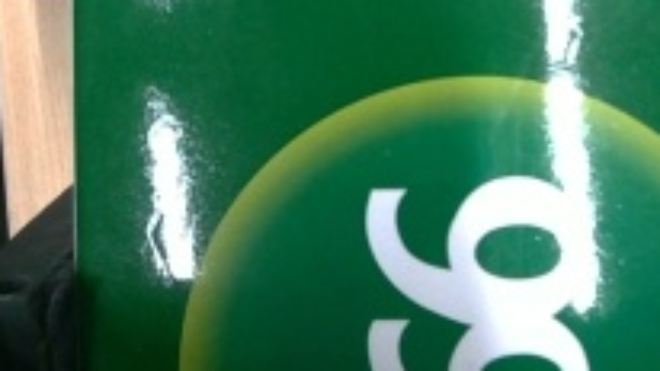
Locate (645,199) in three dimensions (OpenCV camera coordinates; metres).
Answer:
(0.030, 0.001, 0.064)

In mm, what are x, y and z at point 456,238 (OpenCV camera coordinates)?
(12, 5, 66)

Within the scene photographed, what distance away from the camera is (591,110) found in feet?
0.210

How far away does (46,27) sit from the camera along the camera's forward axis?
0.732ft

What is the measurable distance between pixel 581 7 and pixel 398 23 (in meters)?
0.017

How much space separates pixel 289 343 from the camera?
6.9 centimetres

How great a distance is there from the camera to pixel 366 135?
2.60 inches

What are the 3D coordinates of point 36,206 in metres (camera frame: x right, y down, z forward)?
(-0.090, 0.006, 0.224)

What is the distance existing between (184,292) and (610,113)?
0.045m

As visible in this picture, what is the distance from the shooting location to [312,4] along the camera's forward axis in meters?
0.066

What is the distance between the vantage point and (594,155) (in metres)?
0.064

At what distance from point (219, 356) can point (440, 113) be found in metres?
0.032

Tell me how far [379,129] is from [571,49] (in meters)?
0.020

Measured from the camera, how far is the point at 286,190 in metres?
0.068

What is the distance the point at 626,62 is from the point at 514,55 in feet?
0.035

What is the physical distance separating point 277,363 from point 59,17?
0.614 feet

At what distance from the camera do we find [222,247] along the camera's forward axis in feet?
0.227

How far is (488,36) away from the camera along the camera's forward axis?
64 millimetres
